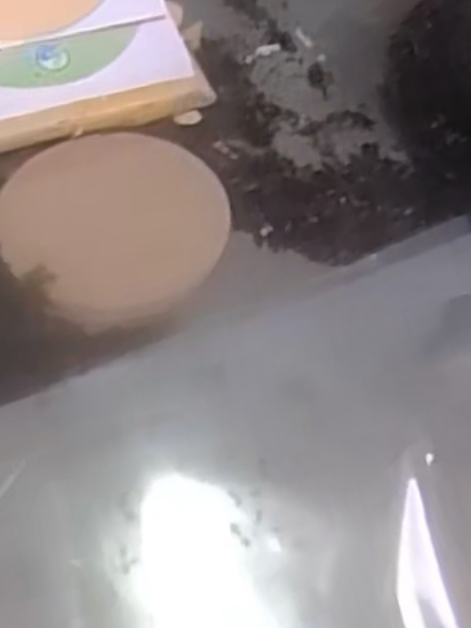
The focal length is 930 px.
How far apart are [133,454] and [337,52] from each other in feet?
1.16

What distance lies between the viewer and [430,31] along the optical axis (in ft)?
2.04

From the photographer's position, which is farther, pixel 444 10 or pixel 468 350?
pixel 444 10

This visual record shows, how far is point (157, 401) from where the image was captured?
0.49m

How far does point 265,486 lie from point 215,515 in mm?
28

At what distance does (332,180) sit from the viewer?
1.934 ft

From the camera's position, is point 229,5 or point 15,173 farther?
point 229,5

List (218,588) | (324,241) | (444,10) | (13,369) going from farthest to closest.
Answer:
1. (444,10)
2. (324,241)
3. (13,369)
4. (218,588)

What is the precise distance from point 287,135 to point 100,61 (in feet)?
0.44

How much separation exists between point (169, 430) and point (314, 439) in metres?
0.07

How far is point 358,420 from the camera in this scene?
19.14 inches

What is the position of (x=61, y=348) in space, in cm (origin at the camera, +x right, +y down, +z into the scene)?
(-9.2, 1.8, 49.9)

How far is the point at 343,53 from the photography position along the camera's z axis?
2.207ft

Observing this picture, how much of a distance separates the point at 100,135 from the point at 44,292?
0.412 ft

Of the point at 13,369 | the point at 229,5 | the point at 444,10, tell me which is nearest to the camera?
the point at 13,369

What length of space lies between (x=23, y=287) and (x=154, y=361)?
83 mm

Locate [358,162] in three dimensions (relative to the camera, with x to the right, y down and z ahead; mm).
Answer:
(80, -99, 600)

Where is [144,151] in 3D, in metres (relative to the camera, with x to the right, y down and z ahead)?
(-0.058, -0.104, 0.583)

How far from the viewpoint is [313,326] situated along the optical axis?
0.52 meters

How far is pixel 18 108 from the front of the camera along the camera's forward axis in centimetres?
56.9

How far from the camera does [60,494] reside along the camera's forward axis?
45.6 centimetres

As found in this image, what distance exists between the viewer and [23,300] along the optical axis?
1.660ft
